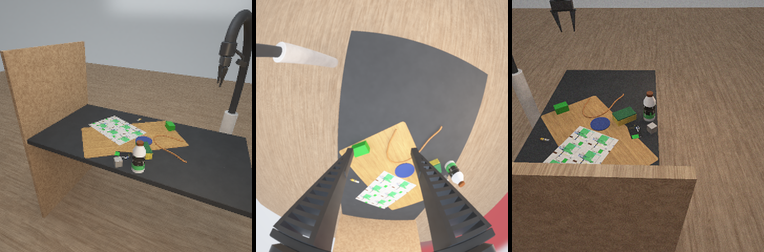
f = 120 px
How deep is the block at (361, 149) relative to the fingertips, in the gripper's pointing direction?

The remaining forward travel before the fingers are even with the block at (361, 149) is 28 centimetres.

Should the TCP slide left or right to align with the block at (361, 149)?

In this image, the block at (361, 149) sits on the gripper's left.

